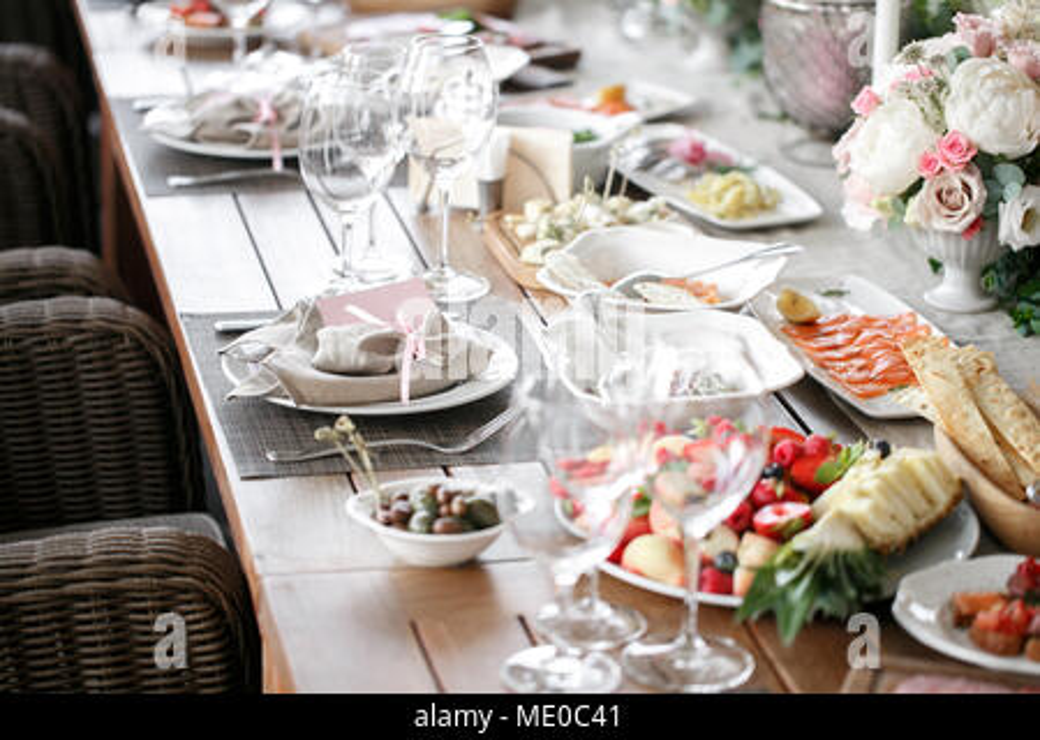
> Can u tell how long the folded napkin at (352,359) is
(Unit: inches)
9
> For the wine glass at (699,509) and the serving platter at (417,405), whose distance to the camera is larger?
serving platter
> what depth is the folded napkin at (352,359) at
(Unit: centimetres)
209
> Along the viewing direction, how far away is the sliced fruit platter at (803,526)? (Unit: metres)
1.82
